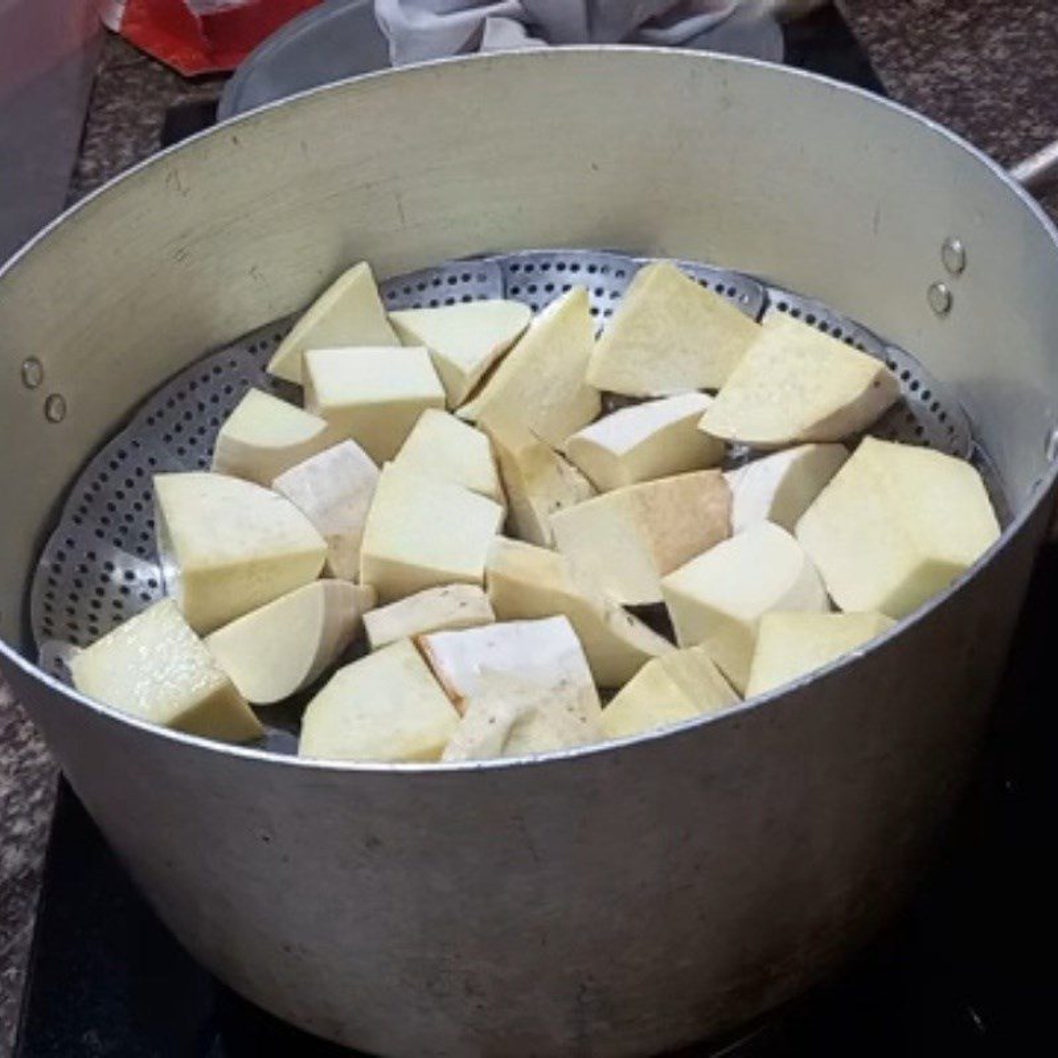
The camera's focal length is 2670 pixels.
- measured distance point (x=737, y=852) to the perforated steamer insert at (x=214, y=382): 284 mm
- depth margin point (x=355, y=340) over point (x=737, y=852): 205 mm
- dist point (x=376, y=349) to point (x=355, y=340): 15 mm
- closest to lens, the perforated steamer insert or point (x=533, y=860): Point (x=533, y=860)
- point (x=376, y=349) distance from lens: 804 mm
